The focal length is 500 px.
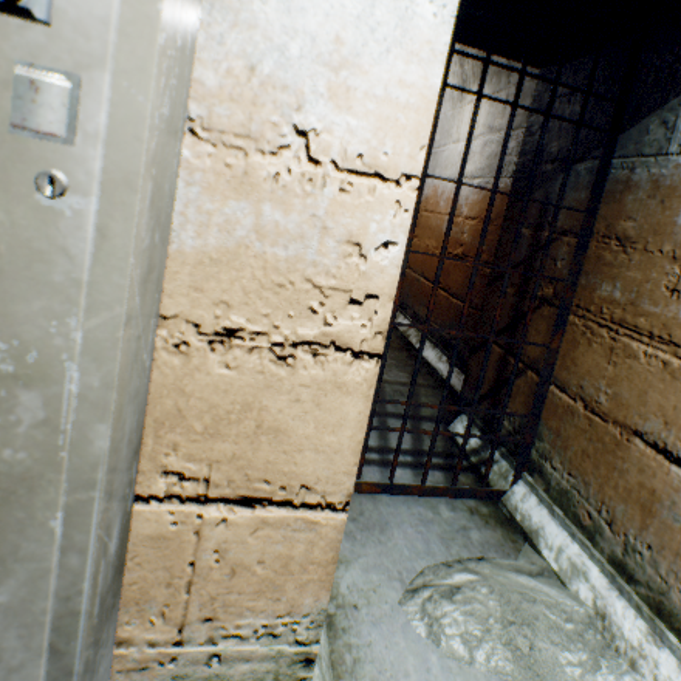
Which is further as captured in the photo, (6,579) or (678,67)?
(678,67)

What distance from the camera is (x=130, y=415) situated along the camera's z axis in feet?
2.40

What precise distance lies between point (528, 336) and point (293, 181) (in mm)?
1856

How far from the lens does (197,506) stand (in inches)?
38.9

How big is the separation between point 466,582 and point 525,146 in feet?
7.08

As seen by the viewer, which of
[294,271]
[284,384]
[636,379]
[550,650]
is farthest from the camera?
[636,379]

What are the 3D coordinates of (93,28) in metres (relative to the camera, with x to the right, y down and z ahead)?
(-0.24, -0.31, 0.48)

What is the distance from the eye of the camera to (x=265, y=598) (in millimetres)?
1074

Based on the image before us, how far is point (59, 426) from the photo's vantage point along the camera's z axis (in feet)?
1.96

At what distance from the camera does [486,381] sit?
273 cm

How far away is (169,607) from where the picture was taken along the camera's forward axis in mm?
1046

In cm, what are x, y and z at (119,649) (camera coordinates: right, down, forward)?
(-42, 58, 106)

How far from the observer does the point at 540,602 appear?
1648 millimetres

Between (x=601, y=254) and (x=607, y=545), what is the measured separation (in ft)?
3.57

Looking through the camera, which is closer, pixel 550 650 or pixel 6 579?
pixel 6 579

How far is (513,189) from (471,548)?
73.0 inches

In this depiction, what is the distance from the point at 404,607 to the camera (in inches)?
64.8

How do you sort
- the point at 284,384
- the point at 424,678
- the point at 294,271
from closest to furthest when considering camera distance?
the point at 294,271 < the point at 284,384 < the point at 424,678

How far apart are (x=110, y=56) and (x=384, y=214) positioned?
0.49 metres

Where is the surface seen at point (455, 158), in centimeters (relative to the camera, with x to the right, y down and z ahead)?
(107, -169, 437)

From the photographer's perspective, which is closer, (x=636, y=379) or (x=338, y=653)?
(x=338, y=653)

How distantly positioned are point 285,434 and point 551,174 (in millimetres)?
2027

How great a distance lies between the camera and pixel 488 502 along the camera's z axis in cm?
232
